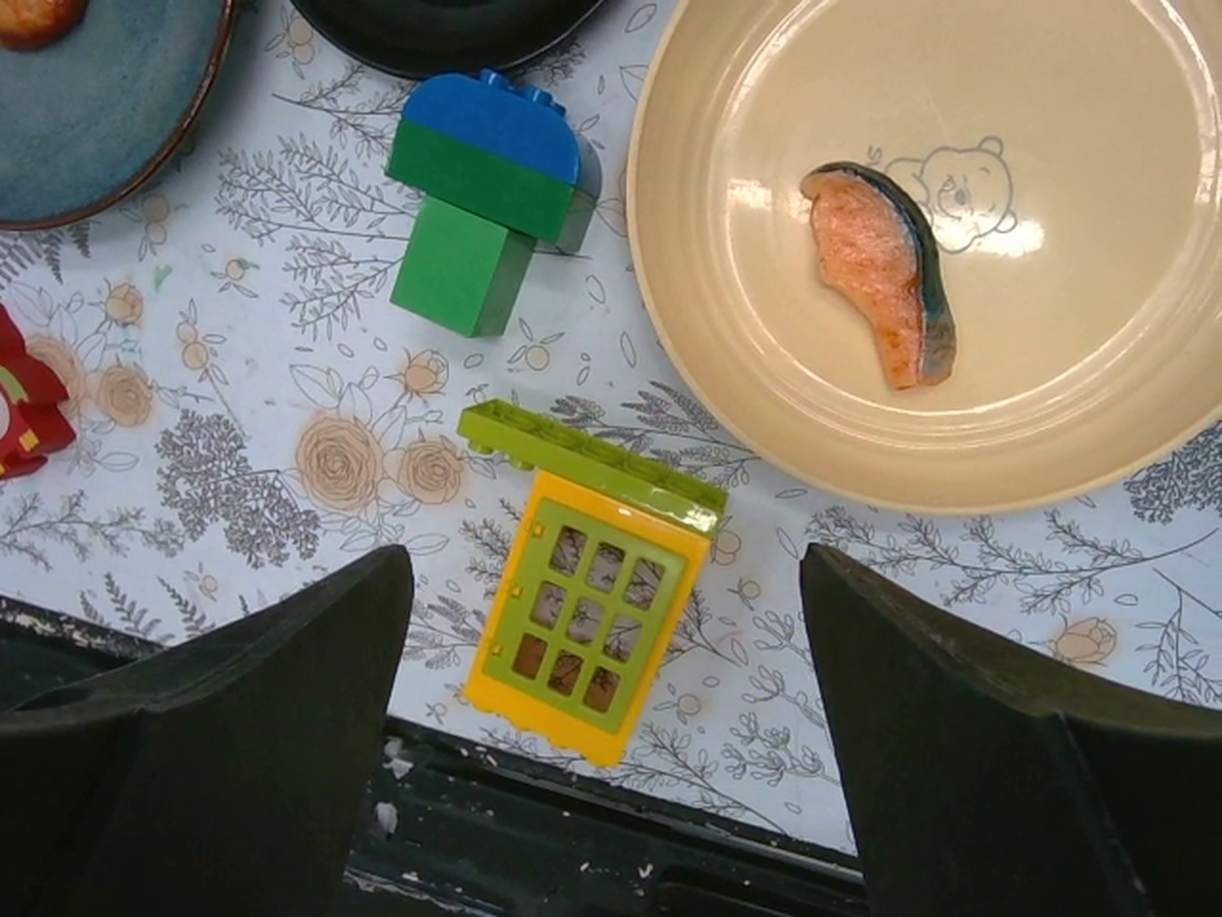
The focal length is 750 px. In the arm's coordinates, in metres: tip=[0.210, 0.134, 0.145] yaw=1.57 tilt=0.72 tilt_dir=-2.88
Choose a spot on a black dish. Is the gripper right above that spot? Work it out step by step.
Black dish: pixel (413, 39)
Going straight down, the gripper lands at: (690, 455)
Gap right in the image ~ -0.093 m
Gap up in the image ~ 0.144 m
Image right, in the arm's axes = (cos(yaw), sin(yaw)) = (cos(1.57), sin(1.57)) = (0.001, 1.000)
Image up, in the arm's axes = (-sin(yaw), cos(yaw)) = (-1.000, 0.001)
Move = gap right * image right + gap up * image up = -0.093 * (0.001, 1.000) + 0.144 * (-1.000, 0.001) = (-0.144, -0.093) m
Target = tip + move = (0.210, 0.134) + (-0.144, -0.093) = (0.066, 0.041) m
Length of the move = sqrt((-0.144)**2 + (-0.093)**2) = 0.171 m
Lined up (within 0.02 m)? 0.171 >= 0.02, so no
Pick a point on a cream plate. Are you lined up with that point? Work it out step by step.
Cream plate: pixel (1051, 132)
Going straight down, the gripper lands at: (690, 455)
Gap right in the image ~ 0.111 m
Gap up in the image ~ 0.106 m
Image right, in the arm's axes = (cos(yaw), sin(yaw)) = (cos(1.57), sin(1.57)) = (0.001, 1.000)
Image up, in the arm's axes = (-sin(yaw), cos(yaw)) = (-1.000, 0.001)
Move = gap right * image right + gap up * image up = 0.111 * (0.001, 1.000) + 0.106 * (-1.000, 0.001) = (-0.106, 0.111) m
Target = tip + move = (0.210, 0.134) + (-0.106, 0.111) = (0.104, 0.245) m
Length of the move = sqrt((-0.106)**2 + 0.111**2) = 0.153 m
Lined up (within 0.02 m)? 0.153 >= 0.02, so no
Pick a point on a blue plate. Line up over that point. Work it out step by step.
Blue plate: pixel (100, 106)
Going straight down, the gripper lands at: (690, 455)
Gap right in the image ~ -0.228 m
Gap up in the image ~ 0.133 m
Image right, in the arm's axes = (cos(yaw), sin(yaw)) = (cos(1.57), sin(1.57)) = (0.001, 1.000)
Image up, in the arm's axes = (-sin(yaw), cos(yaw)) = (-1.000, 0.001)
Move = gap right * image right + gap up * image up = -0.228 * (0.001, 1.000) + 0.133 * (-1.000, 0.001) = (-0.133, -0.228) m
Target = tip + move = (0.210, 0.134) + (-0.133, -0.228) = (0.077, -0.094) m
Length of the move = sqrt((-0.133)**2 + (-0.228)**2) = 0.264 m
Lined up already (within 0.02 m)? 0.264 >= 0.02, so no
